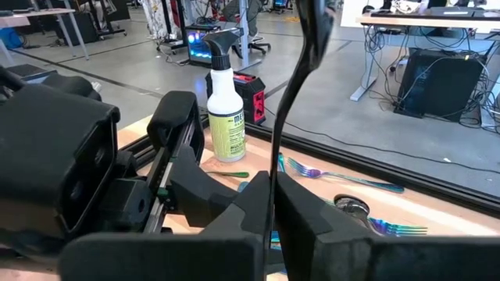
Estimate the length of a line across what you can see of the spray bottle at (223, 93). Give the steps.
True size: about 24.5 cm
Edge pixels: (221, 30), (227, 162)
Size in the image = sqrt((227 - 221)^2 + (162 - 30)^2) = 132 px
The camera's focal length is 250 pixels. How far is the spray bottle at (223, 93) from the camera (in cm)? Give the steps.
Depth = focal length * true size / size in the image = 250 * 24.5 / 132 = 46.4 cm
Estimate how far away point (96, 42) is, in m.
4.684
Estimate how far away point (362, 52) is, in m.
3.708
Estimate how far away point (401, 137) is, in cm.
188.2
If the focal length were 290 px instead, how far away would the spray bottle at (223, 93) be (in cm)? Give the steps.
Depth = focal length * true size / size in the image = 290 * 24.5 / 132 = 53.8 cm
